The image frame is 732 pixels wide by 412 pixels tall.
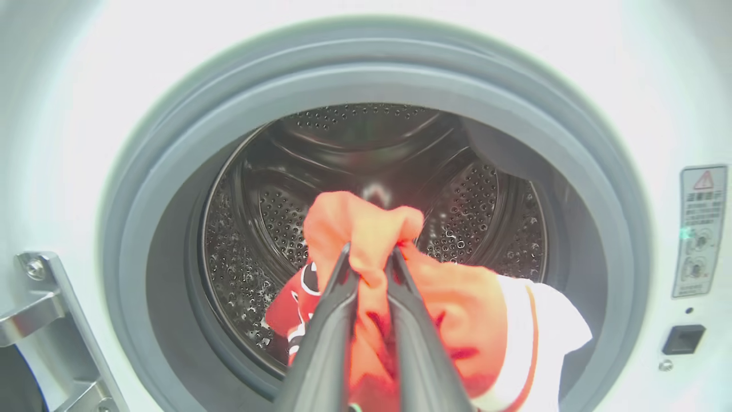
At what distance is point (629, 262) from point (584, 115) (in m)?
0.09

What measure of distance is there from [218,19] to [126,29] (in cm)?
4.4

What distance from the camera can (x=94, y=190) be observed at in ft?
0.48

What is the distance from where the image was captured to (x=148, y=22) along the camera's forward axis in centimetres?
11.6

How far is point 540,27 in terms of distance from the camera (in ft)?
0.37

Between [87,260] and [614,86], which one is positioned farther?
[87,260]

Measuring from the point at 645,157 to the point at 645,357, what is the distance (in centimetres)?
13.7

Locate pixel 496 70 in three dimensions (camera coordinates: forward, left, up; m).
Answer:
(0.119, -0.057, 0.065)

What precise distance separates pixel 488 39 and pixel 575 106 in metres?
0.05

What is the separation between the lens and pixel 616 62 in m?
0.12

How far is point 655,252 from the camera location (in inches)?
5.84

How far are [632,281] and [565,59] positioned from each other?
0.13m

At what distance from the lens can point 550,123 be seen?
124mm

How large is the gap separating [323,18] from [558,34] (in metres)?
0.10

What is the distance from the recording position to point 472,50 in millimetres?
116

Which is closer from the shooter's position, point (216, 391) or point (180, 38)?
point (180, 38)

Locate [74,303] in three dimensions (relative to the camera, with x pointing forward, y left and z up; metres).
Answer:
(0.176, 0.196, -0.056)

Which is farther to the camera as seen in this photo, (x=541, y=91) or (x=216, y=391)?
(x=216, y=391)

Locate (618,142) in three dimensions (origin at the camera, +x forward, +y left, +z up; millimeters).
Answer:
(129, -122, 37)

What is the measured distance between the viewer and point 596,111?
0.12 metres

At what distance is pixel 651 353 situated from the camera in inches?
6.74
